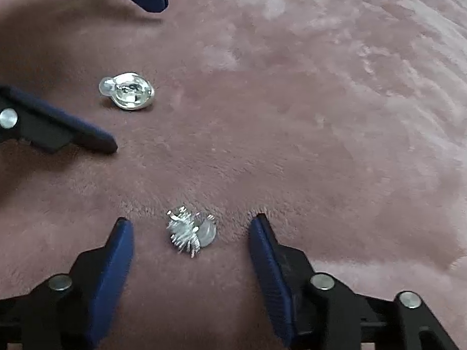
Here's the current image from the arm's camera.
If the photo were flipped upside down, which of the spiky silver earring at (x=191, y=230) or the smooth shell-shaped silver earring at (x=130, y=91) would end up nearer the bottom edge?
the smooth shell-shaped silver earring

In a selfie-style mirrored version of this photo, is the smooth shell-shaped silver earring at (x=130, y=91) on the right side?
yes

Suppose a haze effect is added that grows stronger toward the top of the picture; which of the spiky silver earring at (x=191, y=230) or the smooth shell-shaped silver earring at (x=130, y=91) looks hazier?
the smooth shell-shaped silver earring

